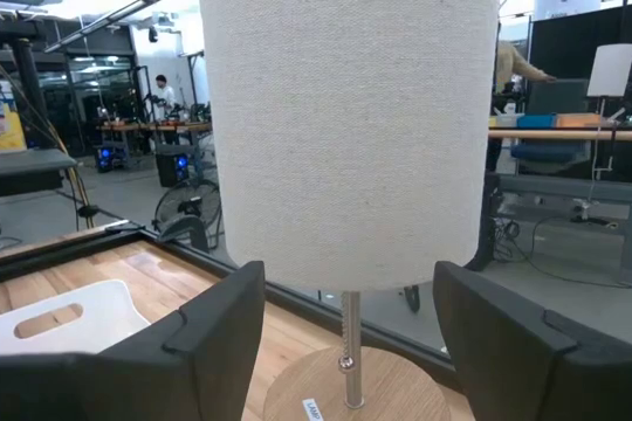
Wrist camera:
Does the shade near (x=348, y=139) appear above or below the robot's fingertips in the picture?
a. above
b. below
a
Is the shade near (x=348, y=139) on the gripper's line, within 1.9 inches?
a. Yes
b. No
a
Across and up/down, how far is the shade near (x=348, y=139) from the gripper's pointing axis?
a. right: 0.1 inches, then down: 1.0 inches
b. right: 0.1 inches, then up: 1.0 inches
b
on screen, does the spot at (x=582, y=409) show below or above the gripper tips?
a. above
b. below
b
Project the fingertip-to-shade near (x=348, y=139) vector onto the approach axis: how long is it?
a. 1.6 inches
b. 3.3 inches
b
